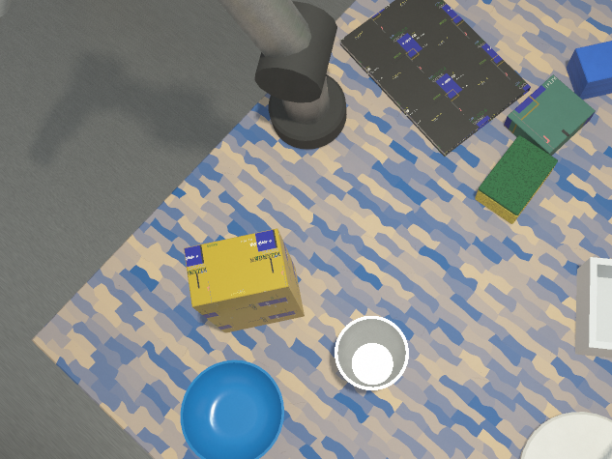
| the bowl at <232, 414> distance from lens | 86.0 centimeters |
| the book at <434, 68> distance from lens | 96.2 centimeters |
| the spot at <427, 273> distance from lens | 89.1 centimeters |
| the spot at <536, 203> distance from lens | 90.4 centimeters |
